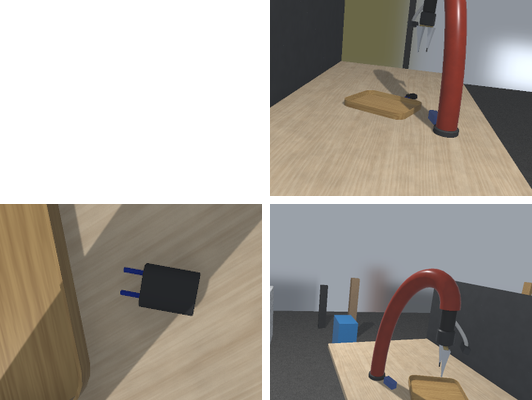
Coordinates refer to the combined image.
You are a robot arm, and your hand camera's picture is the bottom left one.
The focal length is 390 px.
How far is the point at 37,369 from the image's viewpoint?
1.177ft

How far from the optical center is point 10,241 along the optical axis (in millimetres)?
340

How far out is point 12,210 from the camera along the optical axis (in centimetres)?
33.4

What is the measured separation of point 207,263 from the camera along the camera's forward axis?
317 millimetres

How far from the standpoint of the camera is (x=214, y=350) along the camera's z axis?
0.330 meters

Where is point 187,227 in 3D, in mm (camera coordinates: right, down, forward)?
(46, -60, 314)

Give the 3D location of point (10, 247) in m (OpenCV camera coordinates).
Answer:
(-0.099, -0.045, 0.341)

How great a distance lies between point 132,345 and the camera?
1.122ft

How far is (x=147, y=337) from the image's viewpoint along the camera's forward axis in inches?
13.32

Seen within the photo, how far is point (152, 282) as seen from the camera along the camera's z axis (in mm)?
305
